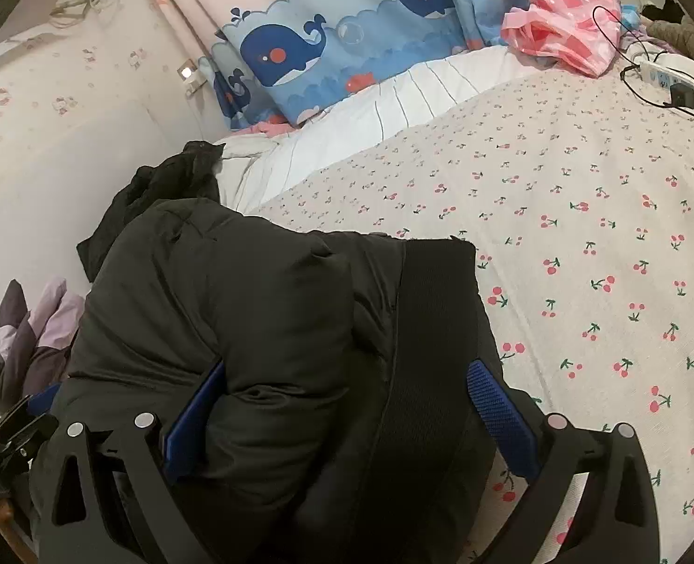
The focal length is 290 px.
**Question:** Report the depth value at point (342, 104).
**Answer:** 733 millimeters

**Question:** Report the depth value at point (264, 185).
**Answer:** 677 millimeters

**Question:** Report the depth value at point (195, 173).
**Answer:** 694 millimeters

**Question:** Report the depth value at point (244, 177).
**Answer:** 768 millimeters

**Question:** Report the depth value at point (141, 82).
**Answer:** 834 millimeters

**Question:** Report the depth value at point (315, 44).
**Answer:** 661 millimeters

